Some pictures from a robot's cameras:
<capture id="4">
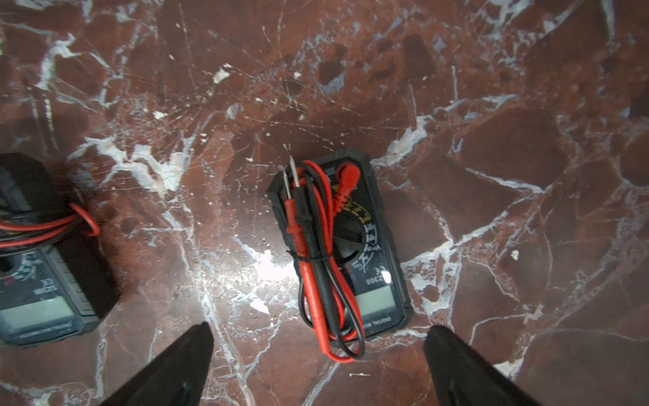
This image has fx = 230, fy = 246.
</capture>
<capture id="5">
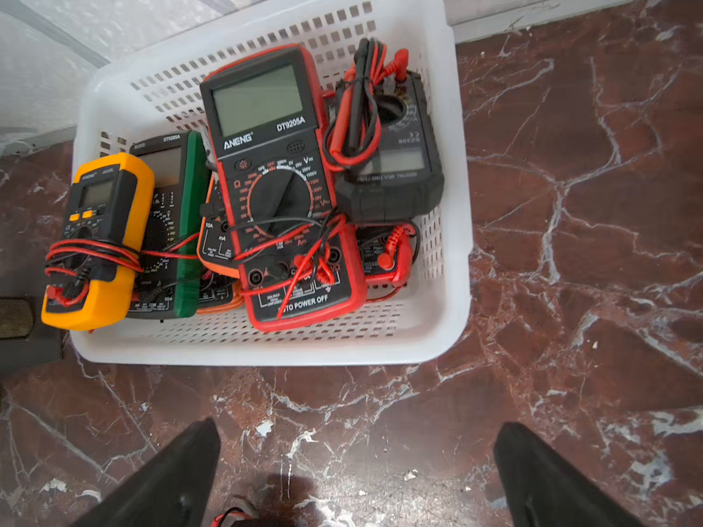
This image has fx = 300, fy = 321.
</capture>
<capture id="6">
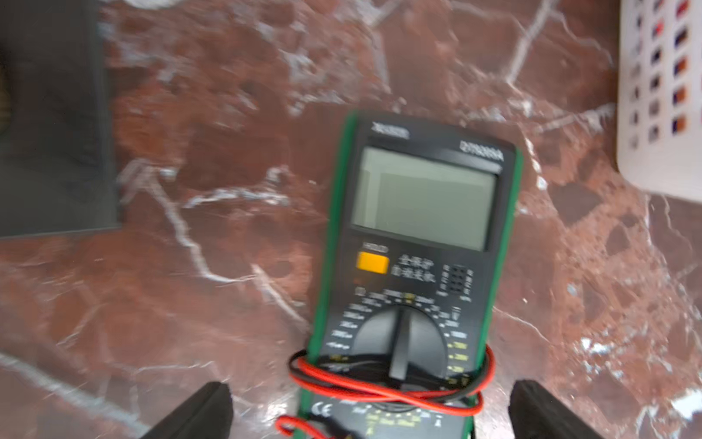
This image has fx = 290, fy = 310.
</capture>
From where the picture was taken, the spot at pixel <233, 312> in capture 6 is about 6.5 inches away.
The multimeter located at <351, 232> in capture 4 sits 5.6 inches from the camera.
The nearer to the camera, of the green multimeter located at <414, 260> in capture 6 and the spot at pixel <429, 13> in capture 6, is the green multimeter located at <414, 260> in capture 6.
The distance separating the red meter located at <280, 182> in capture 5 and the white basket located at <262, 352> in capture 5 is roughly 4.5 inches.
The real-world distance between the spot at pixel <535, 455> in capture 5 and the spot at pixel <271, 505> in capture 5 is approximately 13.2 inches.
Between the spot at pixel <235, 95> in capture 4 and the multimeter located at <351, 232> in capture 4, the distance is 4.6 inches.
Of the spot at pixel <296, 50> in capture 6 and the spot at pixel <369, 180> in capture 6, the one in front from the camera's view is the spot at pixel <369, 180> in capture 6.
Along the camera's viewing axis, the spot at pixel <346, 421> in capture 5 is 11.8 inches out.
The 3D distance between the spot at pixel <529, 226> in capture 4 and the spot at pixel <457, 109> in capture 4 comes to 3.8 inches.
